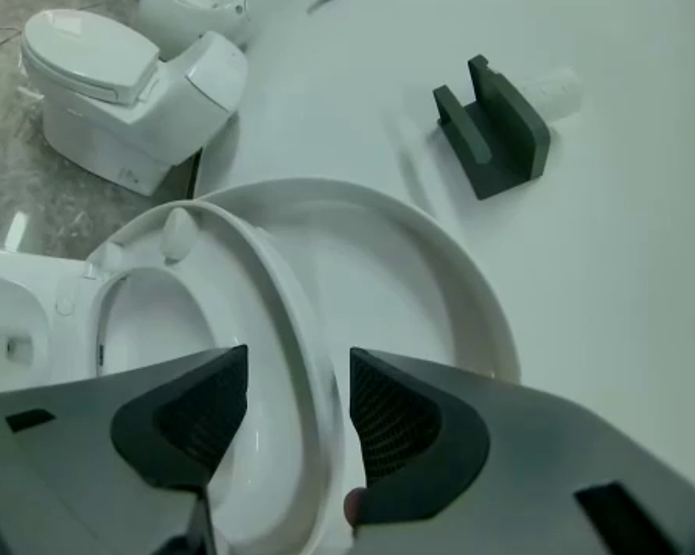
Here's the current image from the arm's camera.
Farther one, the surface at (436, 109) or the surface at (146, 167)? The surface at (146, 167)
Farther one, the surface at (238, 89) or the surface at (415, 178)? The surface at (238, 89)
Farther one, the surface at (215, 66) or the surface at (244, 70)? The surface at (244, 70)
